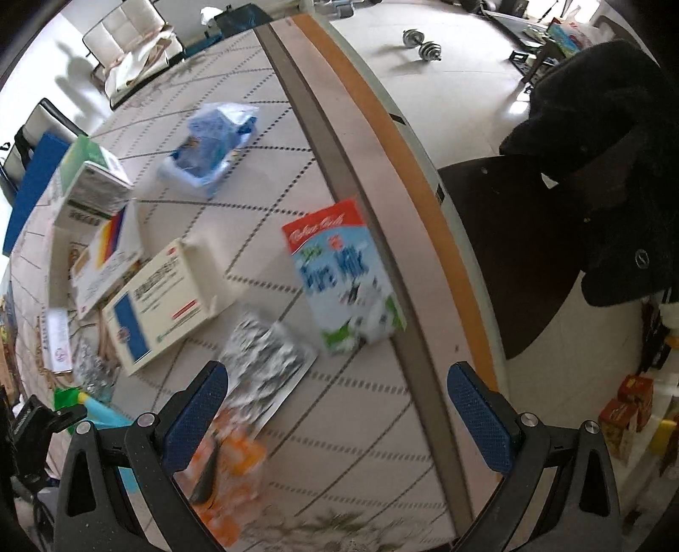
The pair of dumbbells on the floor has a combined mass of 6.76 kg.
Is the surface at x=526, y=178 less than 1000 mm from the camera? -> Yes
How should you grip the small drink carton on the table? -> Close your fingers gently on its sides so you don't squash it and make it leak.
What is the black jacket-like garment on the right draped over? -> It is draped over a dark chair beside the table.
What's the camera's distance to the surface at x=329, y=178, in millimetres? -> The camera is 189 mm from the surface at x=329, y=178.
Tell me the distance from the camera to the milk carton at x=344, y=276. Give it in millimetres. -> It's about 156 mm away.
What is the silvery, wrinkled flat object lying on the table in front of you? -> It looks like a blister pack of the kind used for pills.
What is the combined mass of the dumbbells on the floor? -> 6.76 kg
